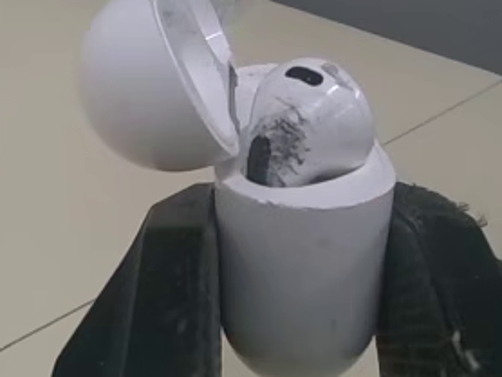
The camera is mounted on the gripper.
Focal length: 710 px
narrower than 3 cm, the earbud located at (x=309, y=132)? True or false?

true

